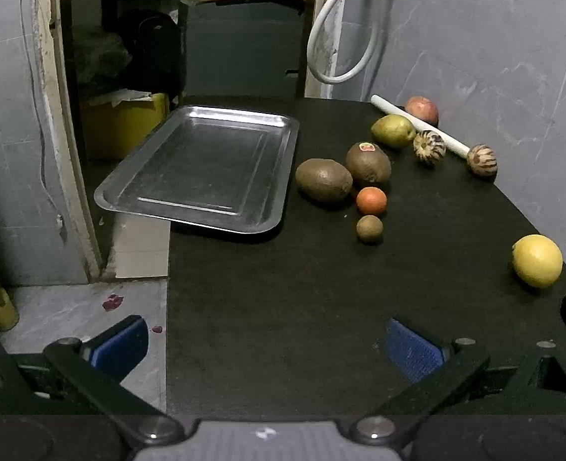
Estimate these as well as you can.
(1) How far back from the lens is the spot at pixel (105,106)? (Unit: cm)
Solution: 160.3
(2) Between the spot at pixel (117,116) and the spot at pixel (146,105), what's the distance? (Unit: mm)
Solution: 163
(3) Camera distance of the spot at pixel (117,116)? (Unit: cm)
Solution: 165.5
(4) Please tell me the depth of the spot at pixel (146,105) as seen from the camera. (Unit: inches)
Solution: 65.4
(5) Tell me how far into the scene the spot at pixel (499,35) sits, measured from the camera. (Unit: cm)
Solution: 46.3
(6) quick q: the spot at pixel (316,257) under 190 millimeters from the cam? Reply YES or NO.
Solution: NO.
